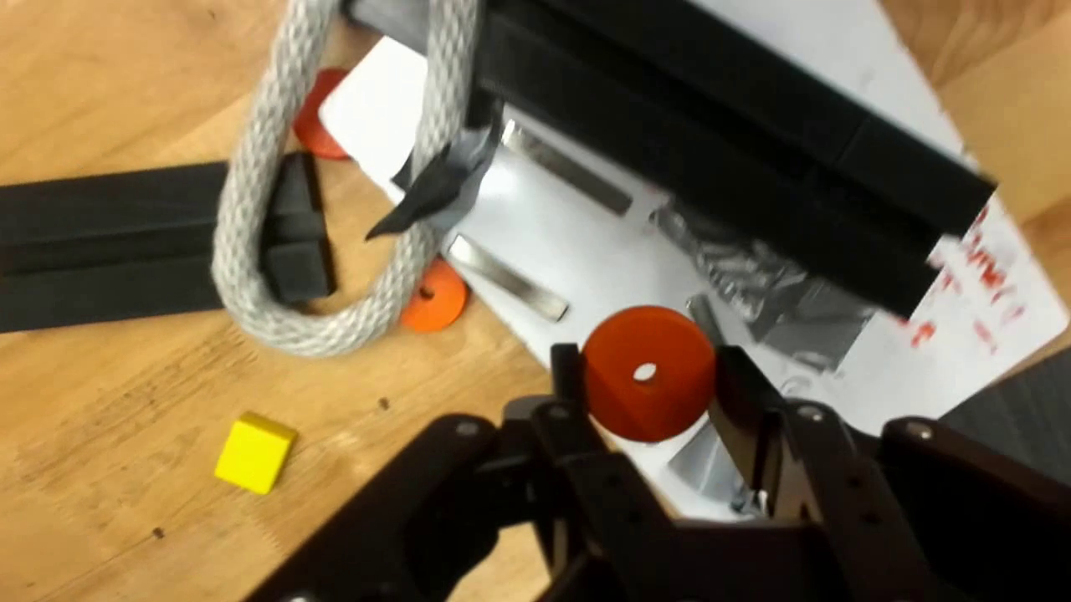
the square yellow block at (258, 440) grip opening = 2.9cm
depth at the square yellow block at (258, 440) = 29.5cm
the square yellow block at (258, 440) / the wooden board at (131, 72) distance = 17.2cm
